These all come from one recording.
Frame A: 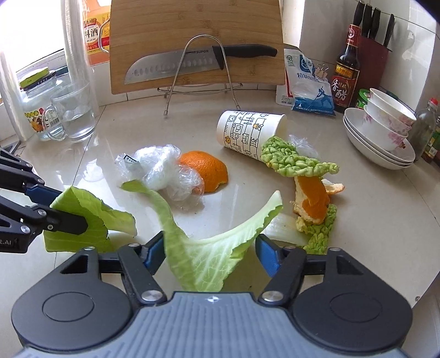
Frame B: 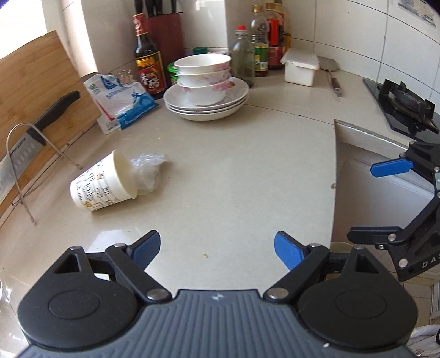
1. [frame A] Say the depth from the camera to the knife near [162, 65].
approx. 0.312 meters
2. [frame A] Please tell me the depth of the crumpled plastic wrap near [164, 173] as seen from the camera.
approx. 0.207 meters
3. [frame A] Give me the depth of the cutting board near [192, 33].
approx. 0.299 meters
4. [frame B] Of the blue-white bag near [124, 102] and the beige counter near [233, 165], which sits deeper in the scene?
the blue-white bag
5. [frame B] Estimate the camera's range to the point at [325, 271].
approx. 0.083 meters
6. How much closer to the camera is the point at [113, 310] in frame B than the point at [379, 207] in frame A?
0.178 meters
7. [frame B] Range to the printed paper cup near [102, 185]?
approx. 0.225 meters
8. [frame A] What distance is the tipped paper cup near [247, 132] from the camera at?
approx. 0.244 meters
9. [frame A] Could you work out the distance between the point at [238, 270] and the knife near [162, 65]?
approx. 0.346 meters
